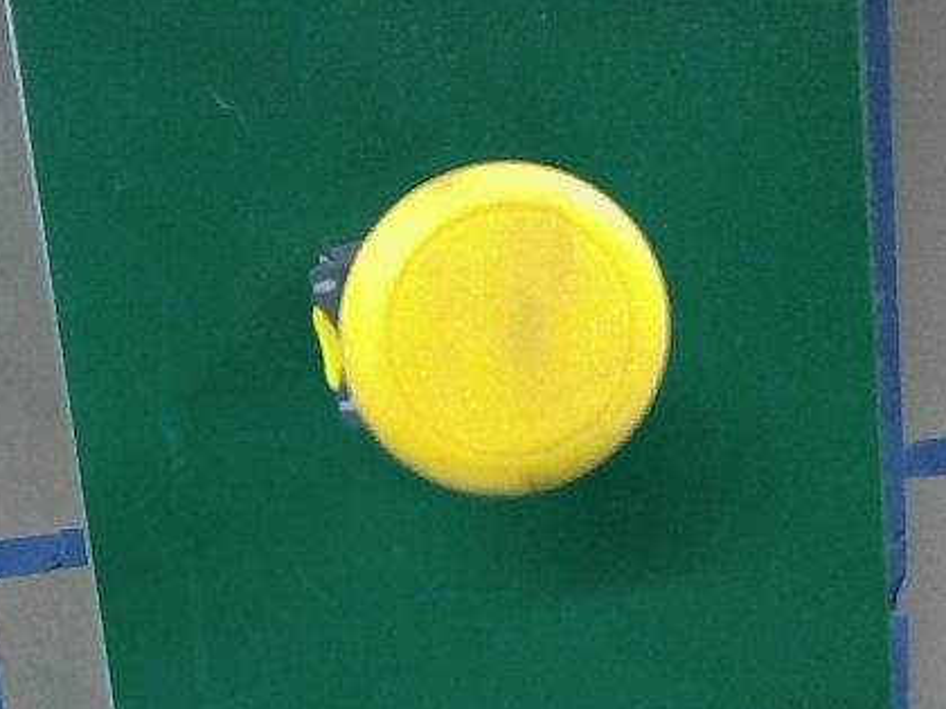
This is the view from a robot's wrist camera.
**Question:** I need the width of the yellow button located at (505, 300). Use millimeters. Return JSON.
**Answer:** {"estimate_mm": 44}

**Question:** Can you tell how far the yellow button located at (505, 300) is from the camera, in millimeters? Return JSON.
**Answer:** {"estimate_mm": 137}

